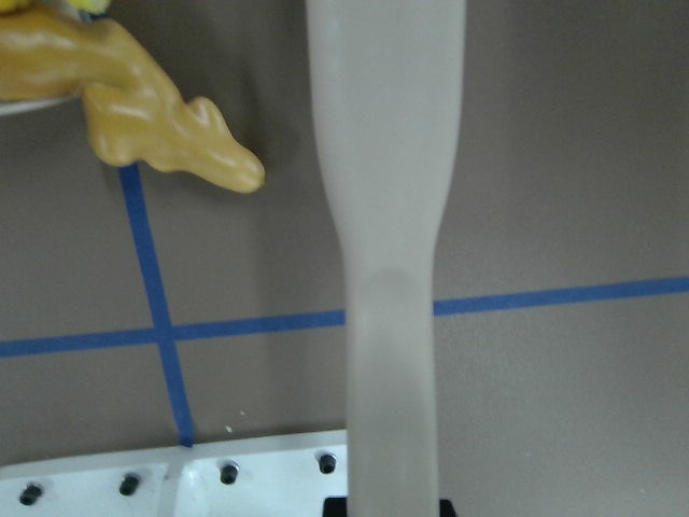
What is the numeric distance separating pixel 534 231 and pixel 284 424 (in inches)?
7.44

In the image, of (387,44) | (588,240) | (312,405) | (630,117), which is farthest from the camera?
(312,405)

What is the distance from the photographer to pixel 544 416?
320 millimetres

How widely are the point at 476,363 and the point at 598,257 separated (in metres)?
0.093

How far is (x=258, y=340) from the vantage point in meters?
0.289

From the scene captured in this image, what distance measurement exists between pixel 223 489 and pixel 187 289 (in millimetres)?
131

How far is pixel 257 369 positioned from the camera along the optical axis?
0.971ft

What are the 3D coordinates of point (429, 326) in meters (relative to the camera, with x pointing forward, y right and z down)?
(0.122, 0.020, 0.017)

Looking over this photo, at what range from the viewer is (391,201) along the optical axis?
12.2 cm

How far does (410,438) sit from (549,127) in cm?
20.0

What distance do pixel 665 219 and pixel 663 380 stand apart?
0.109 m

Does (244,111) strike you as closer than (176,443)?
Yes

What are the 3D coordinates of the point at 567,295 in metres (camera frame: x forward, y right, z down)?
(0.291, 0.130, 0.023)

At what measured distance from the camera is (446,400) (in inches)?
12.25

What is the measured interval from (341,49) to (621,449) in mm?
336

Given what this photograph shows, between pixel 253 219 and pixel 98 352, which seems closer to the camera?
pixel 253 219

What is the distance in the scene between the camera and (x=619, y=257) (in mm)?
284

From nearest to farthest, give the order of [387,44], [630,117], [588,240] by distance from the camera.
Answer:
[387,44] → [630,117] → [588,240]

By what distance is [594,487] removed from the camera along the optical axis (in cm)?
34.3

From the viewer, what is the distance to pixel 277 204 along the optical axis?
262 mm

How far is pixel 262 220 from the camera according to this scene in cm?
26.5

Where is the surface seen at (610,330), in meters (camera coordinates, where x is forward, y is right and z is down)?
(0.300, 0.160, 0.044)

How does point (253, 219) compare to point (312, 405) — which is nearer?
point (253, 219)
